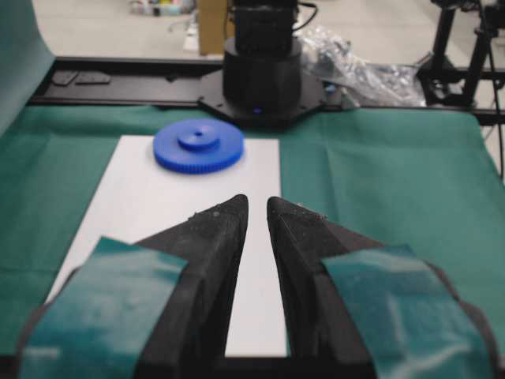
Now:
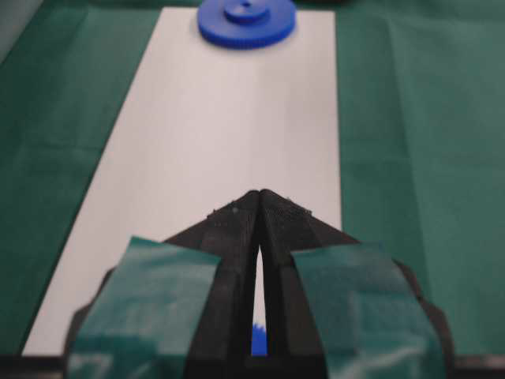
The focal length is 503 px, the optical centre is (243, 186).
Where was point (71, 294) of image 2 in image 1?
out of view
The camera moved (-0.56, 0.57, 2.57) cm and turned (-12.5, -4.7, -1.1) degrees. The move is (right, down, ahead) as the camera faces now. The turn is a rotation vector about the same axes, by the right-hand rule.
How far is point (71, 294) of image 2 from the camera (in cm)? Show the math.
Same point in image 1: out of view, so can't triangulate
Depth by eye: about 30.0 cm
